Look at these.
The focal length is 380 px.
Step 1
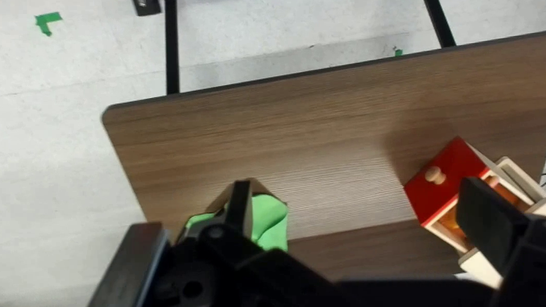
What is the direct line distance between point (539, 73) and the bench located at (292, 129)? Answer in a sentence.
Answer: It's about 13.7 in.
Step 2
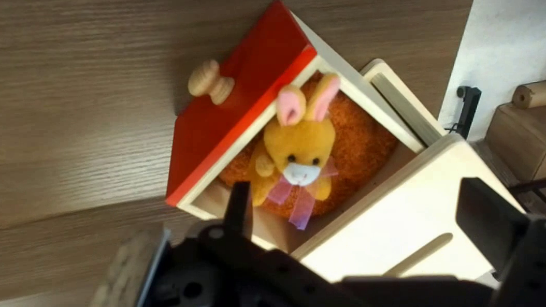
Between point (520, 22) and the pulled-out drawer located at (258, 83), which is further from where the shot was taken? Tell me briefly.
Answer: Farther: point (520, 22)
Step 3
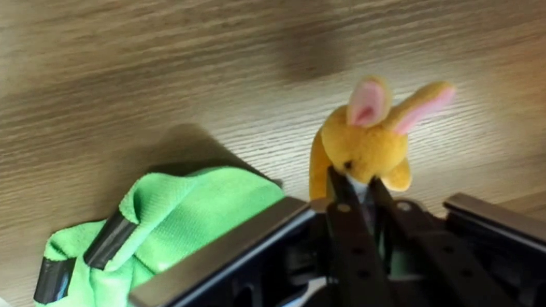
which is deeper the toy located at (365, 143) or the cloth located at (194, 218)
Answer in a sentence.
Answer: The cloth is more distant.
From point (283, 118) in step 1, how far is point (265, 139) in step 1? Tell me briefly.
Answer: roughly 1.6 in
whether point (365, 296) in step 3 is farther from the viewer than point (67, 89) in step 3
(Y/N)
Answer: N
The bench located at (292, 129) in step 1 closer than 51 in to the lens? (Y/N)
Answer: Y
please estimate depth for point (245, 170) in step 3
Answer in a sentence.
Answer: Its depth is about 9.6 in.
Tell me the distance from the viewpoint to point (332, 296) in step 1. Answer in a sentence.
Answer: The depth is 3.2 in.
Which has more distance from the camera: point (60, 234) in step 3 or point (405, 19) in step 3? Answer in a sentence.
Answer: Point (60, 234) in step 3 is farther.
